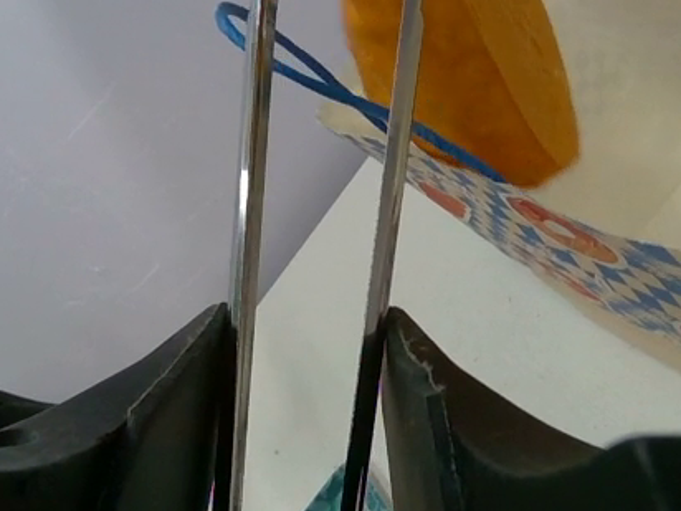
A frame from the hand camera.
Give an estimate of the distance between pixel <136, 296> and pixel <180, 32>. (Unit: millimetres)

Approximately 364 millimetres.

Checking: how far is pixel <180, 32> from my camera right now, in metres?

Approximately 0.802 metres.

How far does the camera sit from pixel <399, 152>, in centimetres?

Approximately 14.4 centimetres.

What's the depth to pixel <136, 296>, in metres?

Approximately 0.907 metres.

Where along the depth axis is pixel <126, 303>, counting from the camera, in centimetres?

Approximately 90.5 centimetres.

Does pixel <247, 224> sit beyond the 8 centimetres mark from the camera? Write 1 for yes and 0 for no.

1

